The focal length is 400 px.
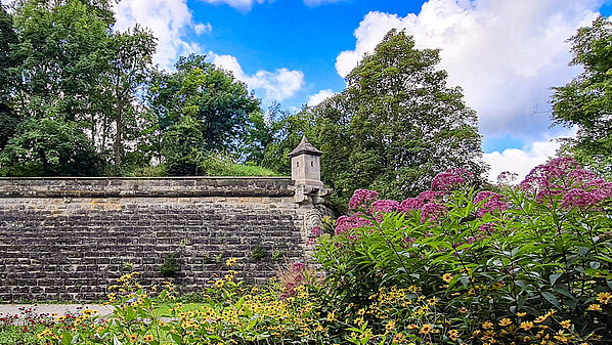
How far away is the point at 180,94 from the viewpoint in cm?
2514

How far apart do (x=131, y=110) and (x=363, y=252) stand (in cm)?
2308

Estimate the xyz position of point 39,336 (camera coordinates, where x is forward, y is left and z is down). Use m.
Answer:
(1.76, 1.34, 0.83)

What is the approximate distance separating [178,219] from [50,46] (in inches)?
445

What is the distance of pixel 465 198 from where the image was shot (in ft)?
9.52

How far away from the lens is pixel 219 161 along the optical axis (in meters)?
22.1

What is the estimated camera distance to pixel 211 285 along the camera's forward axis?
3165 mm

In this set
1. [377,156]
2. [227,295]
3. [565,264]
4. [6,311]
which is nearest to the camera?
[565,264]

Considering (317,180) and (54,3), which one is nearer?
(317,180)

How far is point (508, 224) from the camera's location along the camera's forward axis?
2479mm

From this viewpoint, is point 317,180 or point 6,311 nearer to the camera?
point 6,311

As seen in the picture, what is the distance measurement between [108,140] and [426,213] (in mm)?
22705

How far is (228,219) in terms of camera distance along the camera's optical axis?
46.6ft

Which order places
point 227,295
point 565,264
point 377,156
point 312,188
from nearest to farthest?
point 565,264 → point 227,295 → point 312,188 → point 377,156

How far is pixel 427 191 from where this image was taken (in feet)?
10.8

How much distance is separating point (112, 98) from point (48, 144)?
16.1ft

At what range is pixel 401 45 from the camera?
2255 centimetres

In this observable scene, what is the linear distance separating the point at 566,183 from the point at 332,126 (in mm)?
19423

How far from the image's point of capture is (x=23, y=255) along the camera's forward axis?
1125 cm

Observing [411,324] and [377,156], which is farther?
[377,156]

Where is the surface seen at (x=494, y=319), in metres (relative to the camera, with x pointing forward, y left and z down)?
(2.47, -0.98, 0.82)

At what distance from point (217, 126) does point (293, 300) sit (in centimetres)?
2613

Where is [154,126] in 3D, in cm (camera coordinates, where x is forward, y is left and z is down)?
(2341, 940, -283)
